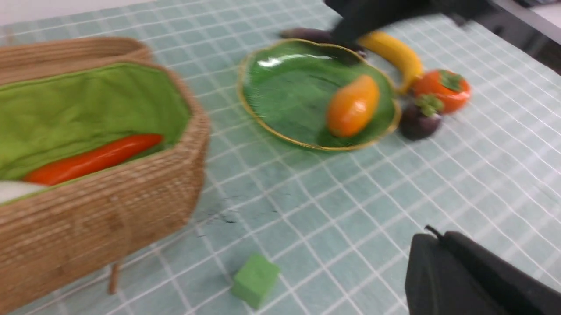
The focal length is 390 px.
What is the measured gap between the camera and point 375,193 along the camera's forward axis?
1.748 ft

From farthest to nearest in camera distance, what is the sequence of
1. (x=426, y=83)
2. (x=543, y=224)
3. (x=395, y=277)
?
(x=426, y=83) > (x=543, y=224) > (x=395, y=277)

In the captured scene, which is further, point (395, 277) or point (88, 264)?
point (395, 277)

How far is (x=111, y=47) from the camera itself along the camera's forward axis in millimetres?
575

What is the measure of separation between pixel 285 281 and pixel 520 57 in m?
0.74

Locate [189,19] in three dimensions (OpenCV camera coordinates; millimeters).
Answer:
(-168, -258, 718)

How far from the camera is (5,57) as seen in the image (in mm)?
533

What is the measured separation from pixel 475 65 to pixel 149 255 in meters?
0.71

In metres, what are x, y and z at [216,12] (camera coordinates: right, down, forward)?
(-0.125, -0.283, 0.748)

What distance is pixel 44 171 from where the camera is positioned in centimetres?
41.2

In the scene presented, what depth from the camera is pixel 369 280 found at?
45.0 centimetres

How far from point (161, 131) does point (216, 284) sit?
18.6cm

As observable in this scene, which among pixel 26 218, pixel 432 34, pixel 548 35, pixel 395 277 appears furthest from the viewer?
pixel 548 35

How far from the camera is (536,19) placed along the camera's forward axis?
1059 mm

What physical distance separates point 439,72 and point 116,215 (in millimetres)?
532

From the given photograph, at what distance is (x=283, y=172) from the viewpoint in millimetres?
528

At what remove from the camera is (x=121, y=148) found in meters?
0.45

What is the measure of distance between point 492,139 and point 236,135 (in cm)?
41.9

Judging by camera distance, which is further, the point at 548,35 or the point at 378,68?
the point at 548,35

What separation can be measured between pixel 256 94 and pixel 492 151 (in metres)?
0.39

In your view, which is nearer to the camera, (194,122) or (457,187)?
(194,122)

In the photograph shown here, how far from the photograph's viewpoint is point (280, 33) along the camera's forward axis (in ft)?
2.41

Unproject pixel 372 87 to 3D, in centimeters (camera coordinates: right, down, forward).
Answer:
(13.2, -11.1, 58.6)
